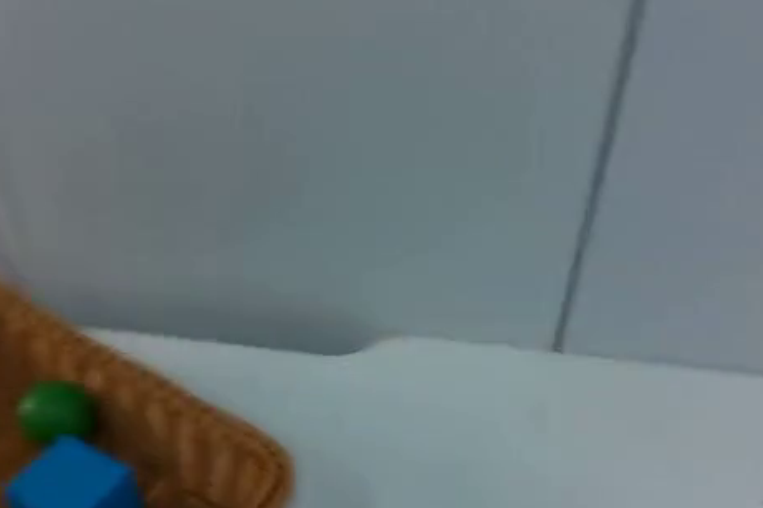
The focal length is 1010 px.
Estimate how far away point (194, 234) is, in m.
0.67
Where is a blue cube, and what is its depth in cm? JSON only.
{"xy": [73, 505], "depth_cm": 54.3}
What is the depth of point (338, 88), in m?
0.57
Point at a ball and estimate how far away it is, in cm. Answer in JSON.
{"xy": [57, 409], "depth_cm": 61.2}
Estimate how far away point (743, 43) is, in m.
0.53
